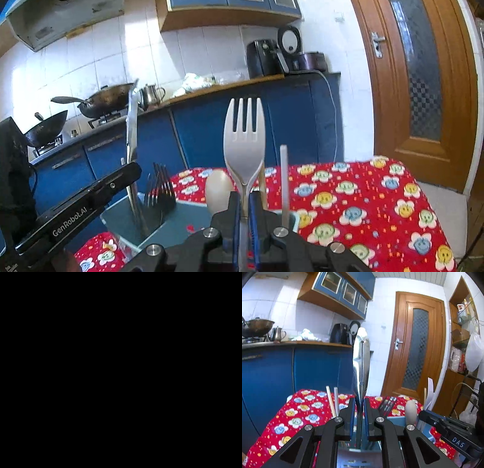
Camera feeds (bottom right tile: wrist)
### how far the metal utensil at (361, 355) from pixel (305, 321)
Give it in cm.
116.5 centimetres

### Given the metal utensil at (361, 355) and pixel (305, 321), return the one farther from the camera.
Pixel (305, 321).

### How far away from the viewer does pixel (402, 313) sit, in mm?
1266 millimetres.

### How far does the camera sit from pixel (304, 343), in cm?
Roughly 50.4 centimetres from the viewpoint.

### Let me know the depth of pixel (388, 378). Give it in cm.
Close to 148.7 centimetres.

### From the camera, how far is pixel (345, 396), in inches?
About 15.5 inches.

